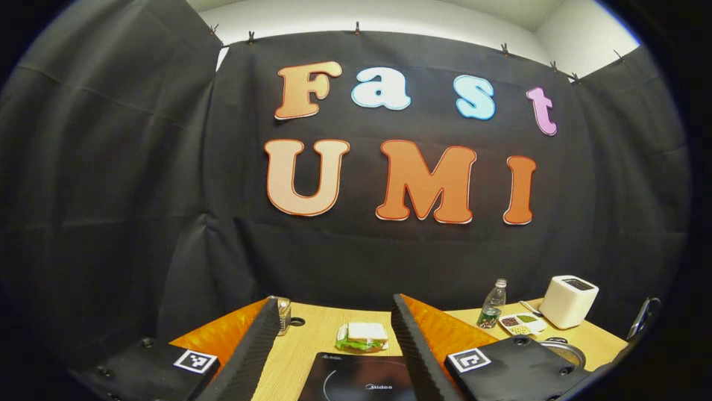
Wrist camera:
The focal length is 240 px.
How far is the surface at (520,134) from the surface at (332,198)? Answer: 818 millimetres
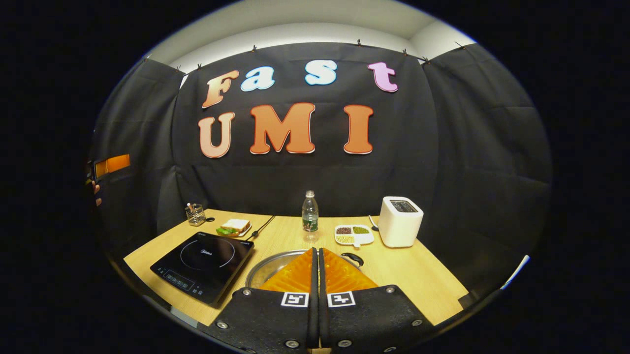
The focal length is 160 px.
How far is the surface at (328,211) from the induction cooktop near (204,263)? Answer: 689 millimetres
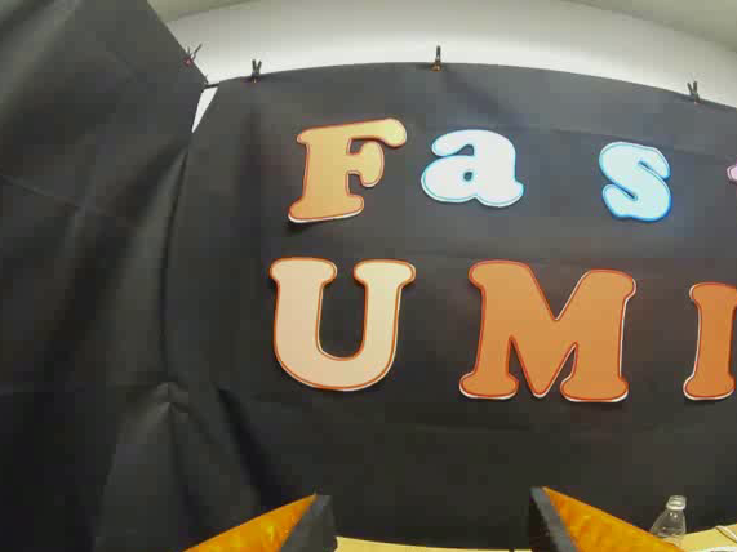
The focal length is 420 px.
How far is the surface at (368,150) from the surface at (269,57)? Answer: 652 millimetres
